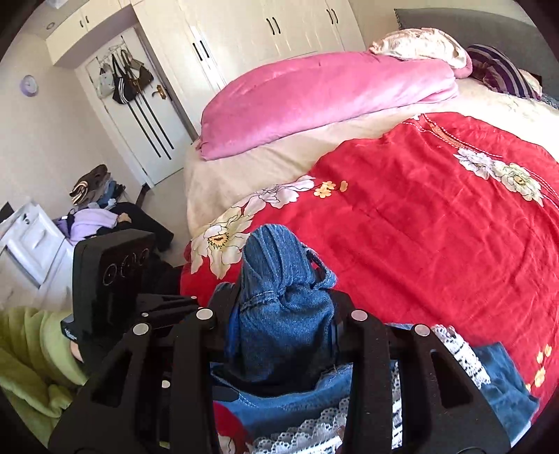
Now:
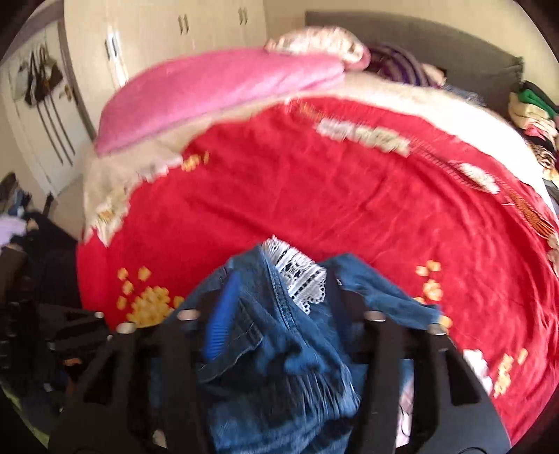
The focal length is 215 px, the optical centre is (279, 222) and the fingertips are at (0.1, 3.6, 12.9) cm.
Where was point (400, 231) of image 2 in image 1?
[535, 311]
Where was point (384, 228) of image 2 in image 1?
[525, 307]
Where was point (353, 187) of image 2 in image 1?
[505, 251]
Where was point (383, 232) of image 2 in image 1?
[523, 312]
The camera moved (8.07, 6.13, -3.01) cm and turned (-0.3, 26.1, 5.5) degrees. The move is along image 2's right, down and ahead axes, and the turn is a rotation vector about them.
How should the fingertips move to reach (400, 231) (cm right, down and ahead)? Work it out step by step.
Match in image 1: (535, 311)
Lens distortion: too large to triangulate
Depth by eye ≈ 22.7 cm
Right of the camera ≈ 14.4 cm
Down from the camera ≈ 1.1 cm
From the fingertips = (right, down, depth) − fingertips = (14.4, 1.1, 22.7) − (0.1, 3.6, 12.9) = (14.3, -2.5, 9.8) cm
If I closed now, would that point be between the fingertips? no
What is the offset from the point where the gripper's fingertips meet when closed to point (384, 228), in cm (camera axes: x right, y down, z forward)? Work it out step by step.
Match in image 1: (525, 307)
Lens distortion: too large to triangulate
Depth by eye ≈ 23.3 cm
Right of the camera ≈ 12.3 cm
Down from the camera ≈ 0.7 cm
From the fingertips = (right, down, depth) − fingertips = (12.3, 0.7, 23.3) − (0.1, 3.6, 12.9) = (12.2, -2.9, 10.4) cm
If I closed now, would that point be between the fingertips? no
